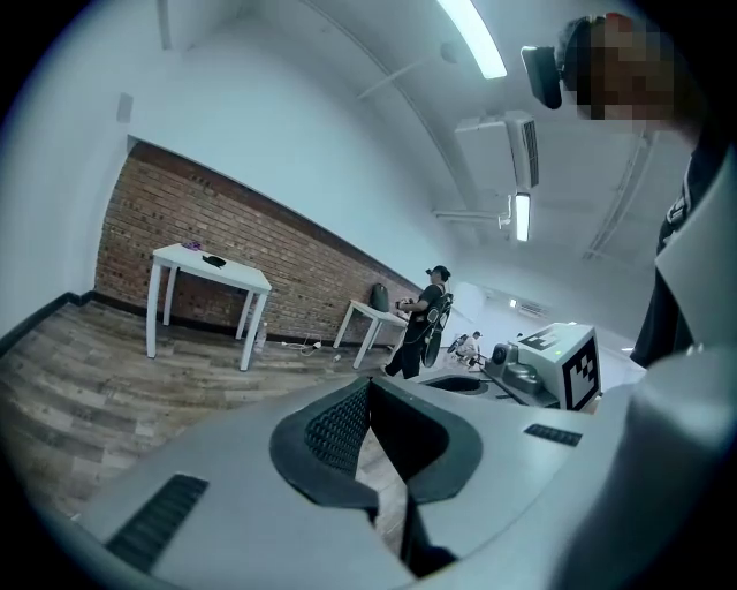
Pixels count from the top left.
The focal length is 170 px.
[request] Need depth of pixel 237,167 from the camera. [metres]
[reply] 1.06 m.
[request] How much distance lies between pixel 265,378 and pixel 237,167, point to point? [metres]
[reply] 1.79 m.
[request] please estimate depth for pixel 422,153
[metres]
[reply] 2.12 m.
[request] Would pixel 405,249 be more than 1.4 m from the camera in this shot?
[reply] Yes.
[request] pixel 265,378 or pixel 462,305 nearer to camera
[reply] Pixel 265,378.
